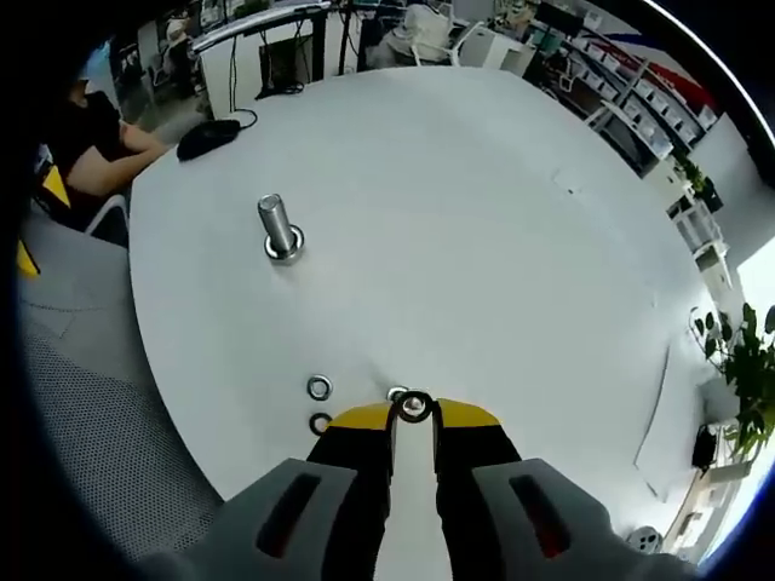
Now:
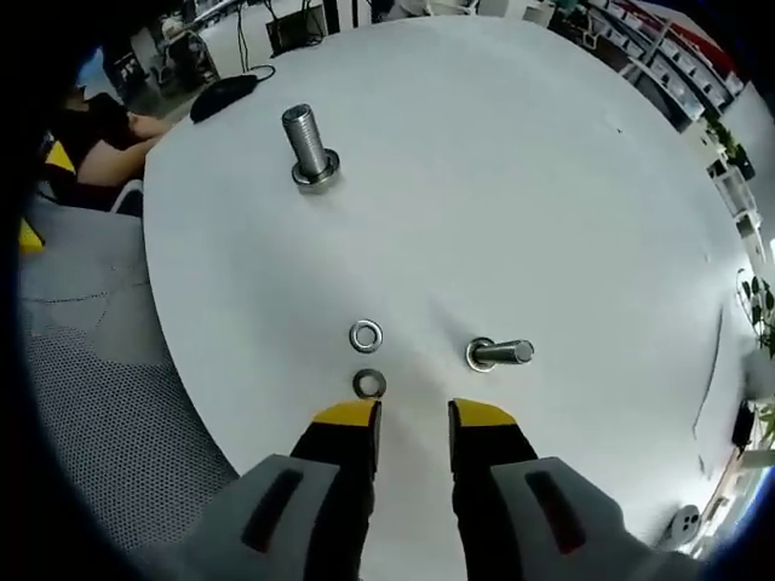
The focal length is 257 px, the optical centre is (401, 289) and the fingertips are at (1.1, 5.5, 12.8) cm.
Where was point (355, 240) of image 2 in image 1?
[314, 309]
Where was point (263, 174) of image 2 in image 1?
[237, 239]
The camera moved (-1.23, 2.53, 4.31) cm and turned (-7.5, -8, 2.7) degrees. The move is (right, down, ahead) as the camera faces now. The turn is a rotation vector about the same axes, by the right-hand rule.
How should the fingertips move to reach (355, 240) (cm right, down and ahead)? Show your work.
In image 1: (314, 309)
Lens distortion: too large to triangulate
Estimated depth ≈ 16.9 cm
Right of the camera = (x − centre x) × depth / focal length = (355 − 401) × 16.9 / 257 = -3.0 cm
Down from the camera = (y − centre y) × depth / focal length = (240 − 289) × 16.9 / 257 = -3.2 cm
Offset = (right, down, depth) − fingertips = (-3.0, -3.2, 16.9) − (1.1, 5.5, 12.8) = (-4.1, -8.7, 4.1) cm
Would closing now pinch that exact spot? no
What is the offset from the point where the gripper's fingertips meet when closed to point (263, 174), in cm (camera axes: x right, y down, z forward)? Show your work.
In image 1: (237, 239)
Lens distortion: too large to triangulate
Estimated depth ≈ 18.5 cm
Right of the camera ≈ -12.1 cm
Down from the camera ≈ -10.1 cm
Offset = (right, down, depth) − fingertips = (-12.1, -10.1, 18.5) − (1.1, 5.5, 12.8) = (-13.2, -15.6, 5.7) cm
Would closing now pinch that exact spot? no
